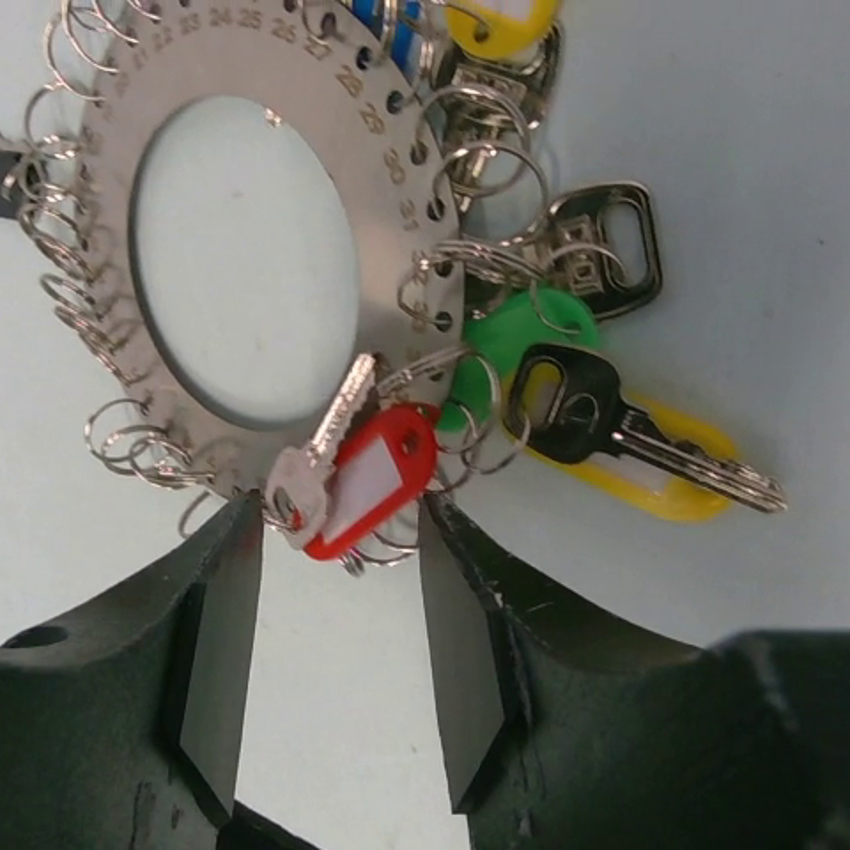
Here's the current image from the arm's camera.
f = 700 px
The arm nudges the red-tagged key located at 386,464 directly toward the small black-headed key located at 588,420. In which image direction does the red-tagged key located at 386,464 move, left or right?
right
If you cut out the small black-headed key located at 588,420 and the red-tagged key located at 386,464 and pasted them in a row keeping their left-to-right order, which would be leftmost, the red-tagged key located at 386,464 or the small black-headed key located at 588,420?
the red-tagged key
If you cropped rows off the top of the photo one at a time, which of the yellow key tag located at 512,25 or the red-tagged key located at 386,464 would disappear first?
the yellow key tag
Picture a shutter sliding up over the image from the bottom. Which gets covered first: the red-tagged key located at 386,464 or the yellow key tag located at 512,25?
the red-tagged key
